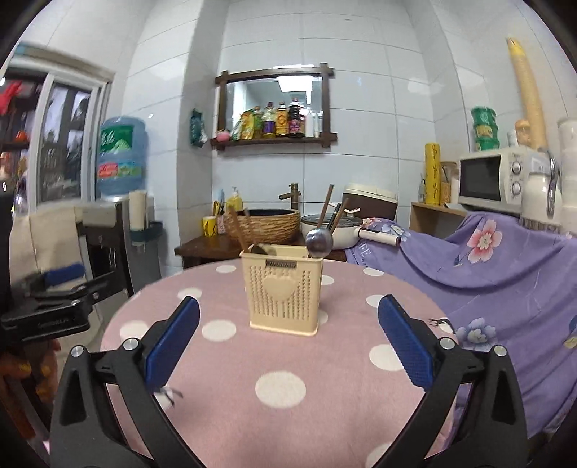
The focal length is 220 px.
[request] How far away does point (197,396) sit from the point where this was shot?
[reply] Point (197,396) sits about 225 mm away.
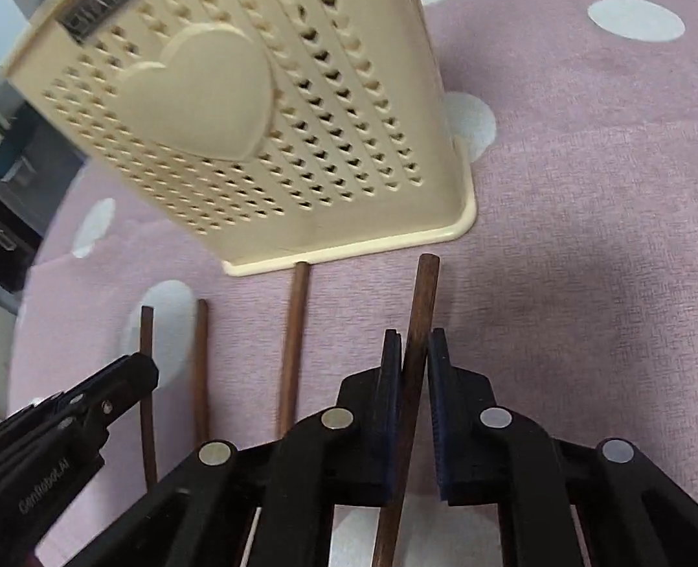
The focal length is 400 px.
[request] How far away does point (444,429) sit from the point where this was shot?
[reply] Point (444,429) sits about 79 mm away.
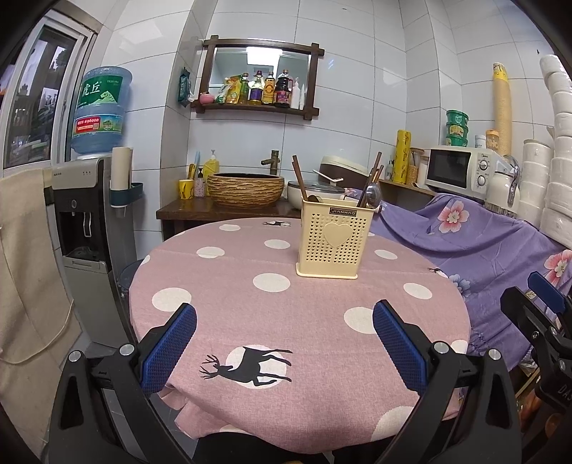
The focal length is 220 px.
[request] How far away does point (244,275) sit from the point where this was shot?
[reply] Point (244,275) sits about 429 mm away.
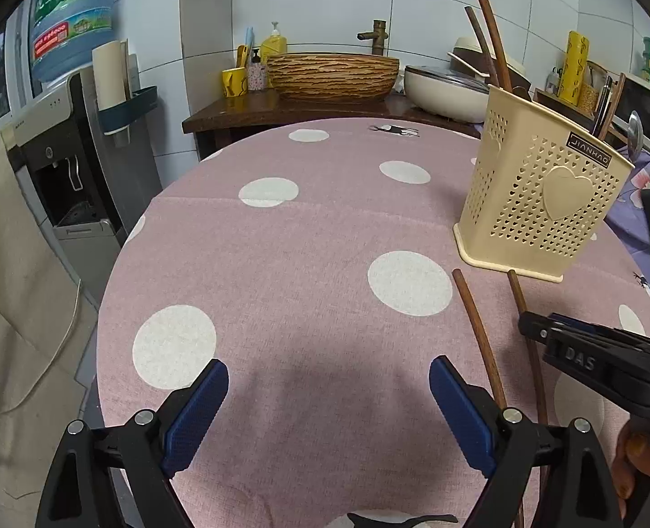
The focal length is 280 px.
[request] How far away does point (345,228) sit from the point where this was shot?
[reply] Point (345,228) sits about 261 mm away.
